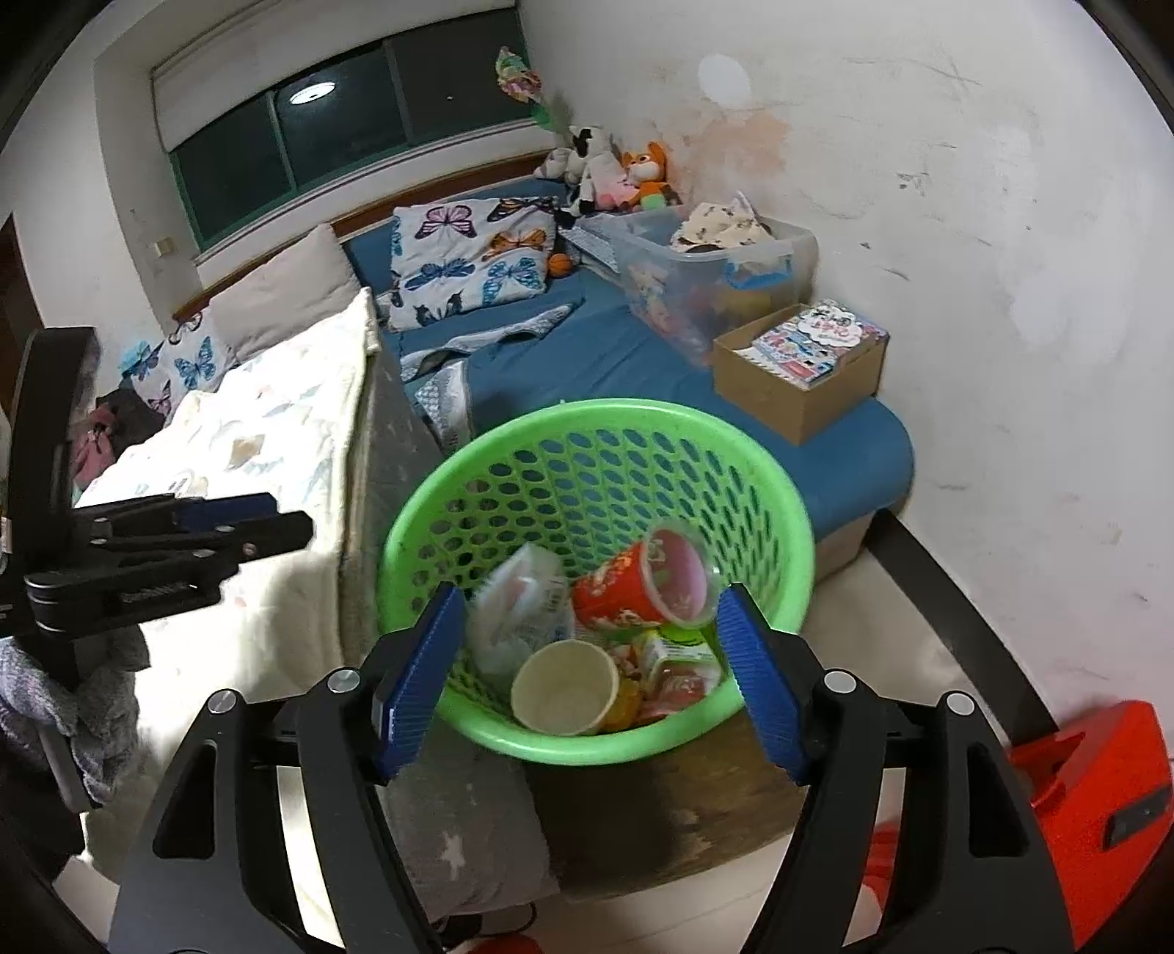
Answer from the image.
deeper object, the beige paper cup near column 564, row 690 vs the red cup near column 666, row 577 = red cup
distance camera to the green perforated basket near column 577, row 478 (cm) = 39
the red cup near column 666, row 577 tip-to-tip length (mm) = 118
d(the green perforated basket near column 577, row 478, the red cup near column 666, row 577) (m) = 0.11
